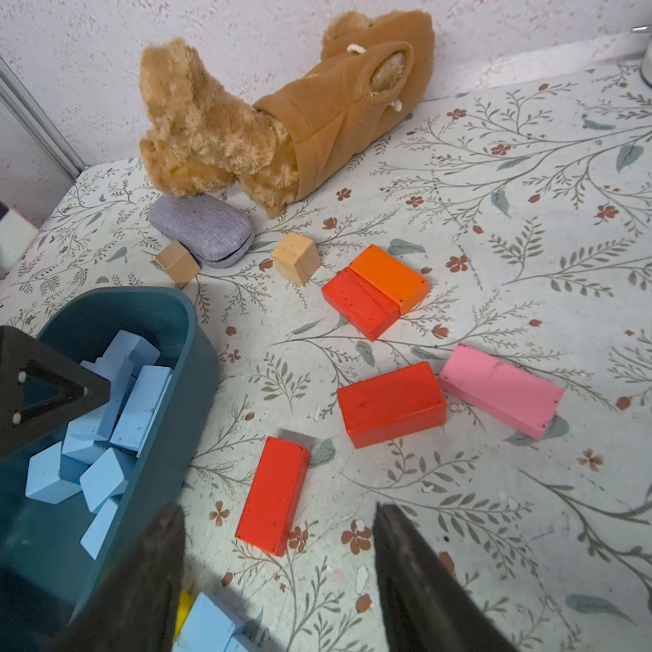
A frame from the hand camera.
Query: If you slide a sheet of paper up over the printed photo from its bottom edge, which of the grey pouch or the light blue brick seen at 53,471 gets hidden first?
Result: the light blue brick
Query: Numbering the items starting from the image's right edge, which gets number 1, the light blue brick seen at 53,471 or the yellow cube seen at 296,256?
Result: the yellow cube
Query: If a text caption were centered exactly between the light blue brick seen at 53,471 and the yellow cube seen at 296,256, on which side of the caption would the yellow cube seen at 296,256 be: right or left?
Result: right
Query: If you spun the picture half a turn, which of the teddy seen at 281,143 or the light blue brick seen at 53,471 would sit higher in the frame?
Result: the light blue brick
